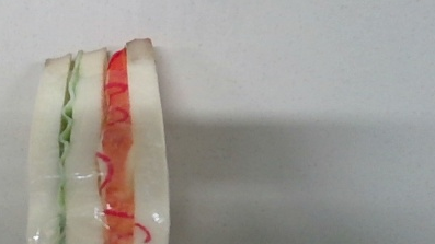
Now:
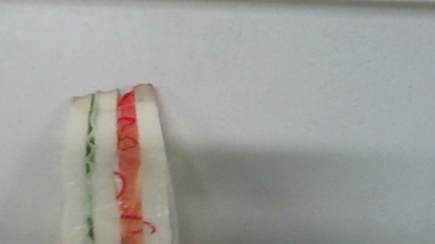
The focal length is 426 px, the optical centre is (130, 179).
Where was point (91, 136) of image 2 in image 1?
[68, 108]
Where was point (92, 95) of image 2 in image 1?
[70, 57]
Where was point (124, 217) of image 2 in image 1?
[109, 212]
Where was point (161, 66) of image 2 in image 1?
[155, 16]
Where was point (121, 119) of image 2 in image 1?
[108, 86]
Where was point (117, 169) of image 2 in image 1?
[101, 150]
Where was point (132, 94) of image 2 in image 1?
[123, 53]
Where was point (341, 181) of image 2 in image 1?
[379, 153]
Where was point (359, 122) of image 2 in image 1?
[403, 79]
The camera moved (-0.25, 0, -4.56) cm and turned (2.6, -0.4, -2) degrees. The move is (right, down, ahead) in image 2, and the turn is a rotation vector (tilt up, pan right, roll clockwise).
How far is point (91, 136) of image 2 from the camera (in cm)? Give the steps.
Same point in image 1: (68, 108)
Lens distortion: small
Without the rotation = (68, 108) rotated by (-2.6, 0.4, 2) degrees = (74, 126)
Parallax in x = 74 - 91 = -17 px
Pixels from centre = 74 - 130 = -56 px
Depth = (focal length * move right - pixels from centre * move ahead) / parallax = (426 * (-0.25) - (-56) * (-4.56)) / (-17) = (-106.5 - 255.36) / (-17) = -361.86 / (-17) = 21.3 cm
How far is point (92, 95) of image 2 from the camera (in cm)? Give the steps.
Same point in image 1: (70, 57)
Lens distortion: small
Without the rotation = (70, 57) rotated by (-2.6, 0.4, 2) degrees = (78, 76)
Parallax in y = 76 - 95 = -19 px
Pixels from centre = 76 - 179 = -103 px
Depth = (focal length * move down - pixels from centre * move ahead) / parallax = (426 * 0 - (-103) * (-4.56)) / (-19) = (0 - 469.68) / (-19) = -469.68 / (-19) = 24.7 cm
